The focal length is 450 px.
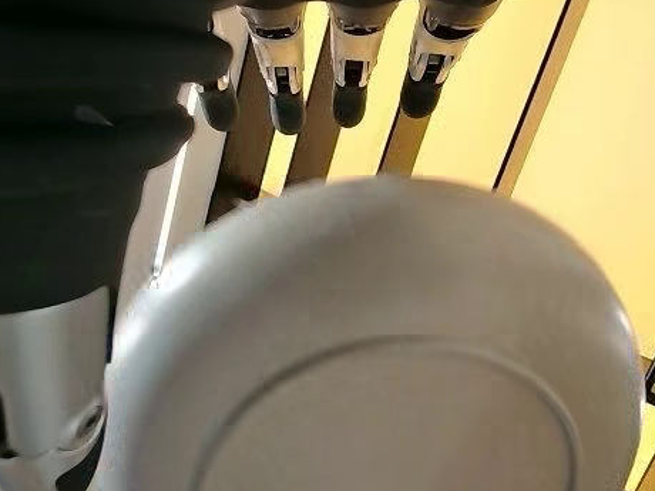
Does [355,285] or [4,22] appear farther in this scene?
[355,285]

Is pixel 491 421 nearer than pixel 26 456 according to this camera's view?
No

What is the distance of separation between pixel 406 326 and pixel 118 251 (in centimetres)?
8.1

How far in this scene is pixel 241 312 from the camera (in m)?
0.120

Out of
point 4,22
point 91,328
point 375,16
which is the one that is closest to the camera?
point 4,22

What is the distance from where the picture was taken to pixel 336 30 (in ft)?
0.436

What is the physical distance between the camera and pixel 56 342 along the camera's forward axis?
0.064 meters

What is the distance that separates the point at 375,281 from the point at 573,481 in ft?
0.312

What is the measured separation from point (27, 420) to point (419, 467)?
11.2 cm

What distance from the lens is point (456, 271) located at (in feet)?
0.405

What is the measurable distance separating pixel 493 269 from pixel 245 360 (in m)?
0.071

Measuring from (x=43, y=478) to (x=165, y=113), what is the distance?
0.066m

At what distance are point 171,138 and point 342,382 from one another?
88 mm

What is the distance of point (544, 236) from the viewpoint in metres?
0.130

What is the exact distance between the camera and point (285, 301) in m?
0.120

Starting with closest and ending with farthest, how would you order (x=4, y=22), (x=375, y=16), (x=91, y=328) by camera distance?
(x=4, y=22) → (x=91, y=328) → (x=375, y=16)

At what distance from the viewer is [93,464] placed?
8.4 cm

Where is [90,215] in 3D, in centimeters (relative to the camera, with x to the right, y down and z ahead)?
(-3.2, -0.4, 5.8)

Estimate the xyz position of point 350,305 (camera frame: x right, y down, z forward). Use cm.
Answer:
(0.6, 1.6, 12.2)

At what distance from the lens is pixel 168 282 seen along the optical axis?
12.8 centimetres

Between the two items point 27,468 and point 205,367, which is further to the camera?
point 205,367

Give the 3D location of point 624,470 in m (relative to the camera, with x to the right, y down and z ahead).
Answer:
(0.094, 0.072, 0.154)

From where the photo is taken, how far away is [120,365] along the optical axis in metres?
0.125
